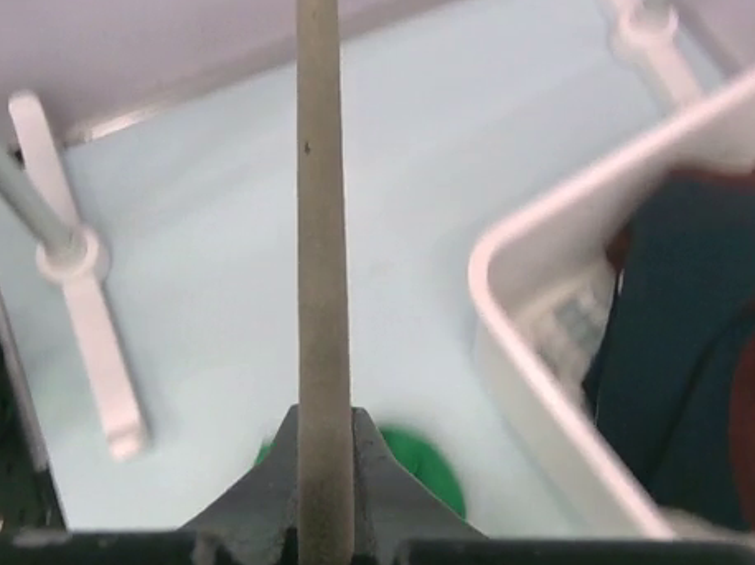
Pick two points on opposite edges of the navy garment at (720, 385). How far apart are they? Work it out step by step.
True span: about 22.0 cm
Endpoints: (720, 173), (720, 524)
Span in the image = 524 - 173 = 351 px
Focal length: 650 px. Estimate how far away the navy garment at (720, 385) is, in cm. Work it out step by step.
Depth = focal length * true span / span in the image = 650 * 22.0 / 351 = 40.7 cm
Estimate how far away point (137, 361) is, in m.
0.54
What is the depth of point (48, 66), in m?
0.61
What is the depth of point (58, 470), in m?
0.51
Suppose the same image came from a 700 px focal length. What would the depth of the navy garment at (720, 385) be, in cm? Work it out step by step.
Depth = focal length * true span / span in the image = 700 * 22.0 / 351 = 43.9 cm
